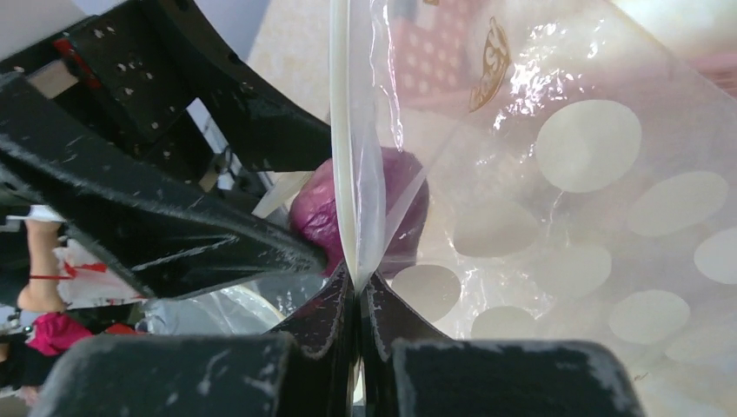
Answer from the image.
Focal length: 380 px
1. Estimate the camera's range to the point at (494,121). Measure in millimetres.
About 246mm
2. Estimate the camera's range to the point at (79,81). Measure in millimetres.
About 150mm
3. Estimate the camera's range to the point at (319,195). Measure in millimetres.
About 153mm
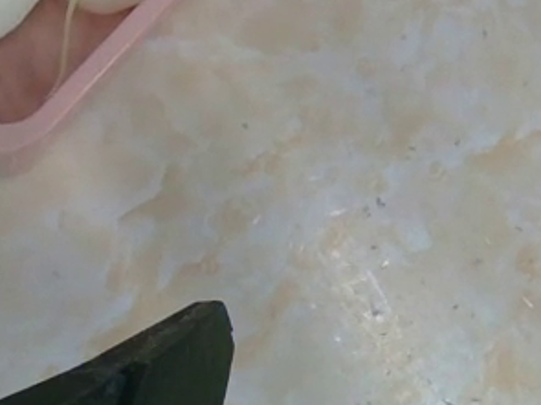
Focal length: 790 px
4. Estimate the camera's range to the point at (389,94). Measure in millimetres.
About 334mm
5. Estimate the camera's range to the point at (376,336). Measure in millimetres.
About 313mm
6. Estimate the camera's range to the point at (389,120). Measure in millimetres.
About 332mm
